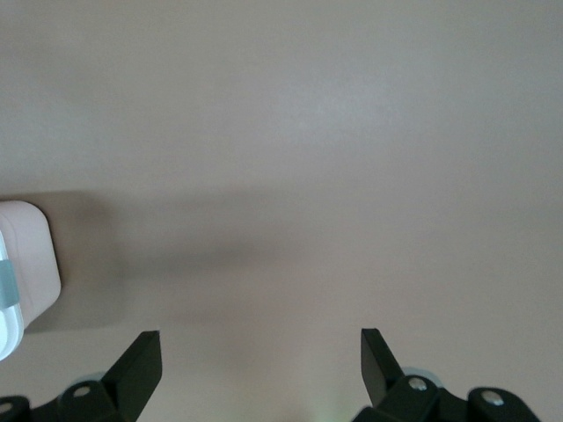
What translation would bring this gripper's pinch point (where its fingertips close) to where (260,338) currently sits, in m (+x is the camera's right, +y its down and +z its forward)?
(-0.032, 0.174, 0.467)

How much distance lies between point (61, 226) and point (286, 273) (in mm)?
402

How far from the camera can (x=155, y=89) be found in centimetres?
54.3

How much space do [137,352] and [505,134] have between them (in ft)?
2.04

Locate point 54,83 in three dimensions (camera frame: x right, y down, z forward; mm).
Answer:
(-369, -208, 542)

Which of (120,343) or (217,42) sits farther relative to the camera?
(120,343)

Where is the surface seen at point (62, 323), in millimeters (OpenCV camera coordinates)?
(-412, 208, 626)

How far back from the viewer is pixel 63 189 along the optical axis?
1.891 feet

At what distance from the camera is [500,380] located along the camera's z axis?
0.65m

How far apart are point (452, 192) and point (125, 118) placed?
55.8 cm

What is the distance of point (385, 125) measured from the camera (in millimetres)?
552

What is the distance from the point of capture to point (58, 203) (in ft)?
1.91

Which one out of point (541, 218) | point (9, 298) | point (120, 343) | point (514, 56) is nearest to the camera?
point (9, 298)

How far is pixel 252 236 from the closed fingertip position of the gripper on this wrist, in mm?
430

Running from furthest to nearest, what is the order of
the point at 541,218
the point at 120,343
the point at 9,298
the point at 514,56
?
the point at 120,343 > the point at 541,218 > the point at 514,56 > the point at 9,298

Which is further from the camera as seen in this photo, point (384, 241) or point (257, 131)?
point (384, 241)

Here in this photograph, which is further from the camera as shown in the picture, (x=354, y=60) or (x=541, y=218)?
(x=541, y=218)

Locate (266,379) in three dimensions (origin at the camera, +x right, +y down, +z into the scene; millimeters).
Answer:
(-34, 320, 648)

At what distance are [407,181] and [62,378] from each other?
73.9 centimetres

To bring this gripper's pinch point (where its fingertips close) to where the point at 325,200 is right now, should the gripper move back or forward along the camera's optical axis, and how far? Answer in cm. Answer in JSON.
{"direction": "forward", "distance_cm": 41.4}

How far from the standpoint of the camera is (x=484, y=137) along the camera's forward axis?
555 mm

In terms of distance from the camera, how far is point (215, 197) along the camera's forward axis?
57.8 cm

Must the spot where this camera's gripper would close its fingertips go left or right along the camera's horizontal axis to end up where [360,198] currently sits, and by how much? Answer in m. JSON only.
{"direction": "right", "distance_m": 0.140}

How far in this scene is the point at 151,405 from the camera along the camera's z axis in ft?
2.17

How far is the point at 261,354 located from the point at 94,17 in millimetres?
634

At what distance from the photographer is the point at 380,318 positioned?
62.1 centimetres

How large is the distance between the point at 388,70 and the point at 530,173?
0.30 m
